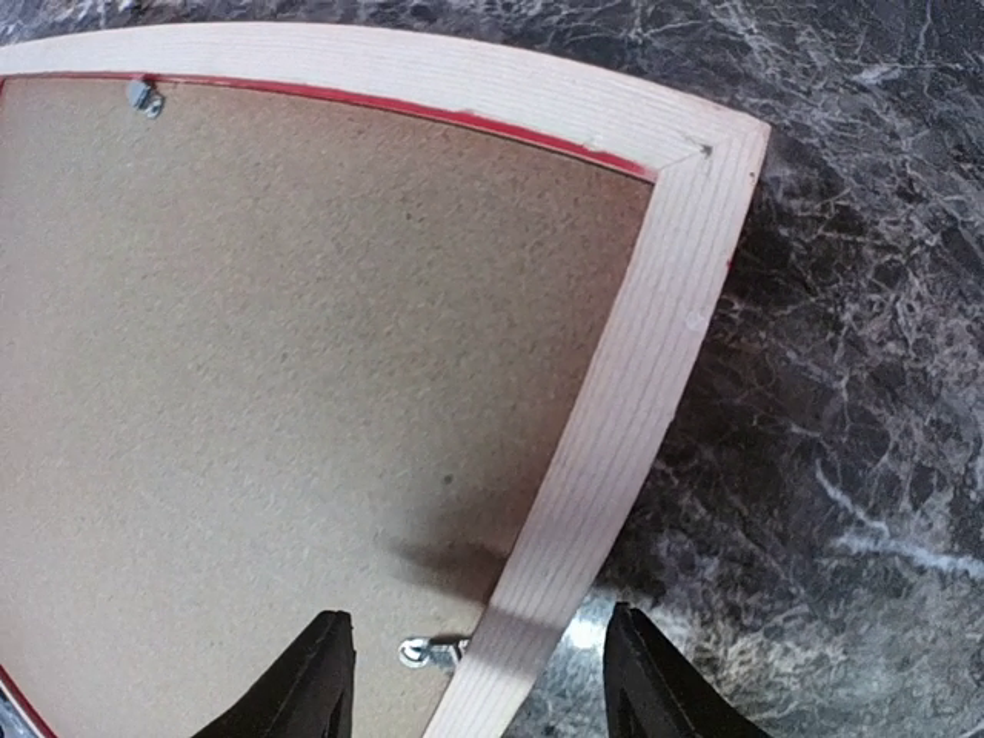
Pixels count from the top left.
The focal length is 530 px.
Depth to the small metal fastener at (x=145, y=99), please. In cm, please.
The small metal fastener at (x=145, y=99) sits about 12.4 cm away.

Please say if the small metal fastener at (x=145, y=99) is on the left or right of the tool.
Confirmed: left.

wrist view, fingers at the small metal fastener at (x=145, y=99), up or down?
That's a move up.

